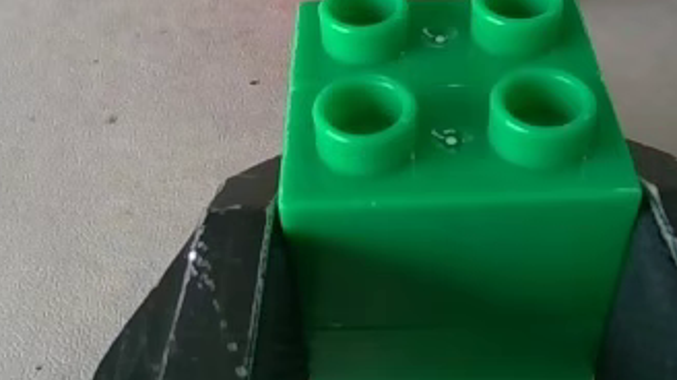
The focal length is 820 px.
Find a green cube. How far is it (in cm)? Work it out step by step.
Pixel: (459, 193)
Endpoints: (279, 199), (638, 189)
Size in the image = sqrt((638 - 279)^2 + (199 - 189)^2) = 359 px
Physical size ≈ 3.3 cm
Depth = focal length * physical size / size in the image = 820 * 3.3 / 359 = 7.5 cm
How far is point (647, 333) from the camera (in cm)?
7.3
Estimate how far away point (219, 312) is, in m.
0.066
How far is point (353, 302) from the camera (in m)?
0.083
